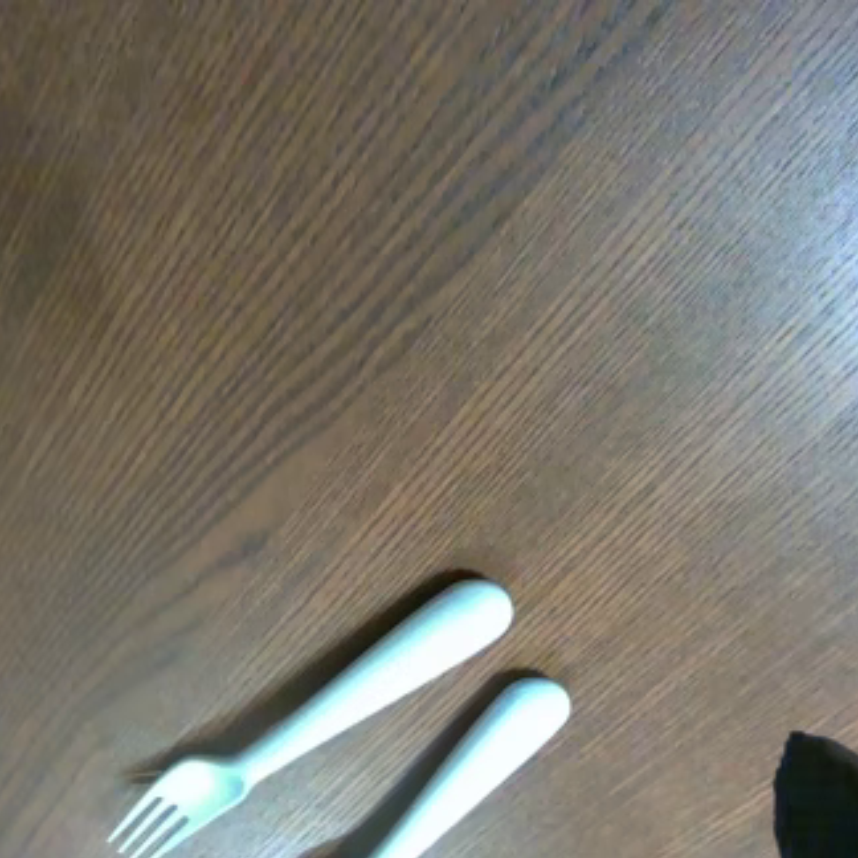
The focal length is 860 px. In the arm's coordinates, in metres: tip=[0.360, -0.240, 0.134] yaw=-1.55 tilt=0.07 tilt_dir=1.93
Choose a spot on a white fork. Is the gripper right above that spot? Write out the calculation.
White fork: pixel (313, 716)
Going straight down, the gripper lands at: (355, 371)
Offset right in the picture ≈ -0.011 m
Offset up in the picture ≈ -0.109 m
Picture right, in the arm's axes = (cos(yaw), sin(yaw)) = (cos(-1.55), sin(-1.55)) = (0.021, -1.000)
Picture up, in the arm's axes = (-sin(yaw), cos(yaw)) = (1.000, 0.021)
Move = offset right · picture right + offset up · picture up = -0.011 · (0.021, -1.000) + (-0.109) · (1.000, 0.021) = (-0.109, 0.009) m
New position = tip + move = (0.360, -0.240) + (-0.109, 0.009) = (0.251, -0.231) m
Length of the move = √((-0.109)² + 0.009²) = 0.109 m
Lined up (within 0.02 m)? 0.109 ≥ 0.02, so no
